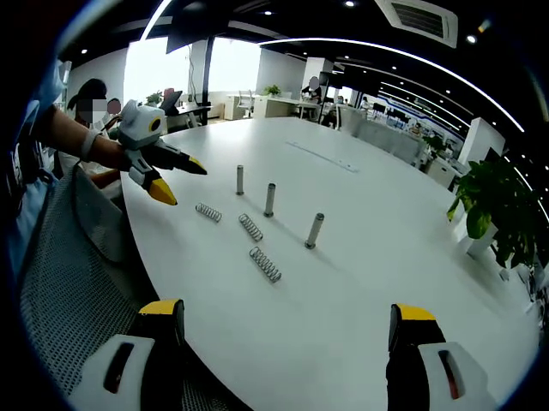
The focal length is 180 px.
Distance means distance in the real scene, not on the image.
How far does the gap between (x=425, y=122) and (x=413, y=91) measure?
3.387ft

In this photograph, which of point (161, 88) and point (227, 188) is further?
point (161, 88)

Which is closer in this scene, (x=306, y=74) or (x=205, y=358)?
(x=205, y=358)

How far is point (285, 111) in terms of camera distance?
3.59 m

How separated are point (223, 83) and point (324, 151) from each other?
450.7 centimetres

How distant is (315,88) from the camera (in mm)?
3121

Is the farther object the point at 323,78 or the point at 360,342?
the point at 323,78

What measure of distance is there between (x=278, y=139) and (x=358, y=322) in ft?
2.21

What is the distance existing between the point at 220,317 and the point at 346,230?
9.59 inches

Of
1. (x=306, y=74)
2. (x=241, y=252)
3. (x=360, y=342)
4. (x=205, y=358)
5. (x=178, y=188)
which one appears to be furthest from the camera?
(x=306, y=74)

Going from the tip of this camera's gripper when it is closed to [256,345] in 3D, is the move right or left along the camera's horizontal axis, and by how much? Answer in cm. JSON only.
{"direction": "left", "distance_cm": 3.0}

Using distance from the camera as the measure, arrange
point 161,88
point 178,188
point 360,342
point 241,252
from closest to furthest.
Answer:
point 360,342, point 241,252, point 178,188, point 161,88

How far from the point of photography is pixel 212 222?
10.82 inches

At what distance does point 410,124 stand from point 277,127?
5.65m

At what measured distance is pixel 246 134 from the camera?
686 mm

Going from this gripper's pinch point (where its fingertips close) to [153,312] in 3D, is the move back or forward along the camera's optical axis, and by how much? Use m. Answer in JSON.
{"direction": "back", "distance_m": 0.055}

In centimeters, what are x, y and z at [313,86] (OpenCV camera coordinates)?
(65.7, -286.9, 314.0)

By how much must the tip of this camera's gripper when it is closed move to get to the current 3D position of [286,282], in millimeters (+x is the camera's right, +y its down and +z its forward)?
(0, 16, 91)

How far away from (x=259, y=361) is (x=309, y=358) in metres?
0.05

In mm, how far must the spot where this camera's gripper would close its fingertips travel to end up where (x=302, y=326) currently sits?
76

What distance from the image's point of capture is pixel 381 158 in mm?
758

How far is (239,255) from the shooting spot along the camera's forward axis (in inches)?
9.29

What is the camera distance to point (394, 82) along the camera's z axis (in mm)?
3537

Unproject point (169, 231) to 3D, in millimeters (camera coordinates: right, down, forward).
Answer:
(-177, 19, 244)

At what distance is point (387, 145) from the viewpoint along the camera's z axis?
2.990 ft

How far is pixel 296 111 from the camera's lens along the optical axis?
12.189 ft

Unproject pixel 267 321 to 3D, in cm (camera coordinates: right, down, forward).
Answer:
(-1.7, 11.0, 17.3)
